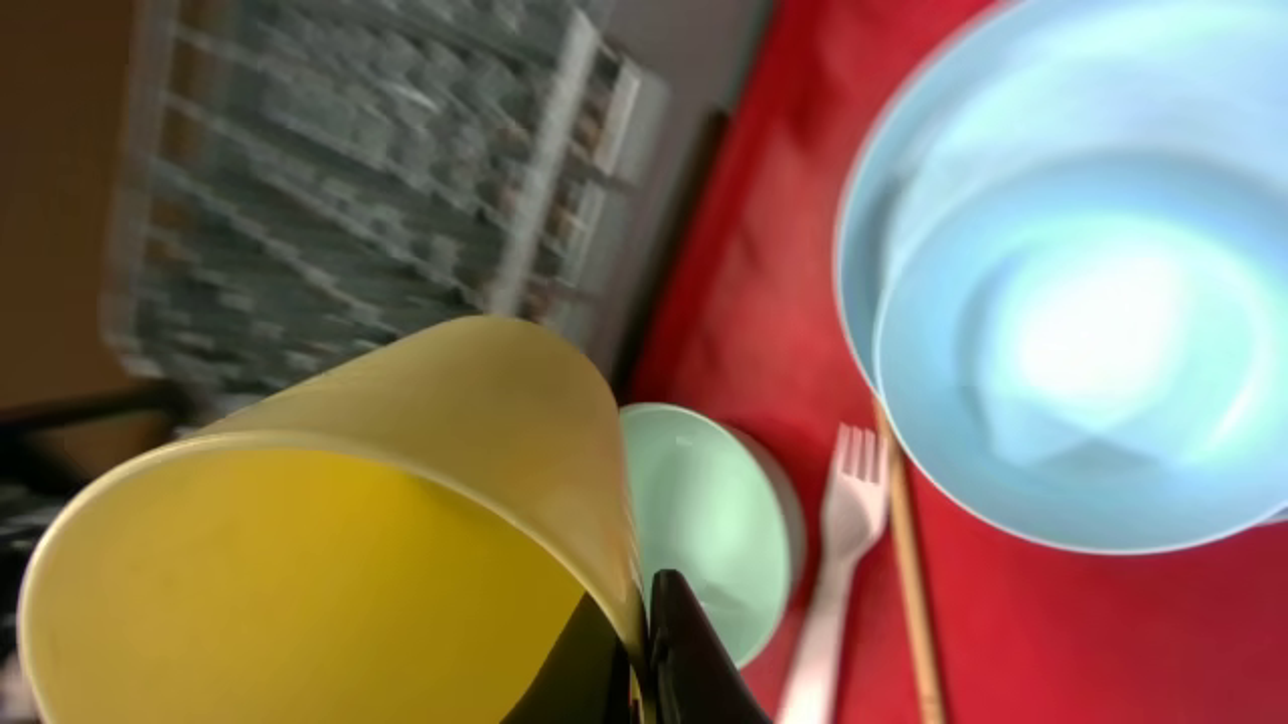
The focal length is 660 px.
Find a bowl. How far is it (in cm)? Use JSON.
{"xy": [1083, 332], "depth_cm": 22.8}
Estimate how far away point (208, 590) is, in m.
0.109
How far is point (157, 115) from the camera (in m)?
0.556
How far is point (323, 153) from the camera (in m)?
0.504
